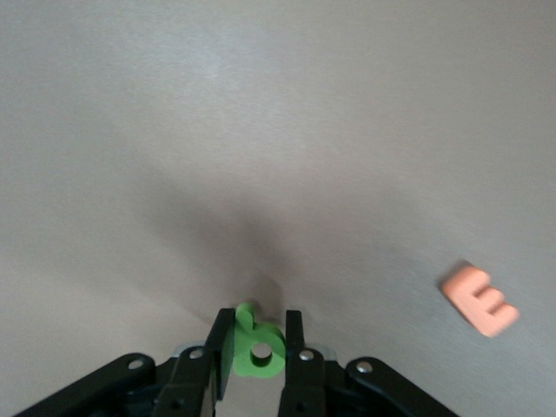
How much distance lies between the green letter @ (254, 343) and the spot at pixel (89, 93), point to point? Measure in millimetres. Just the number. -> 140
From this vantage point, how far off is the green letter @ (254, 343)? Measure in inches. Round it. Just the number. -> 6
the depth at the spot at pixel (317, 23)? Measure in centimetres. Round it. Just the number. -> 15
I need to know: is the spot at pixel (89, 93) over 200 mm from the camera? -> No
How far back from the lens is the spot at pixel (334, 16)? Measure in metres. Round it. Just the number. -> 0.15
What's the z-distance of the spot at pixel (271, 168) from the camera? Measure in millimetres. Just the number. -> 162
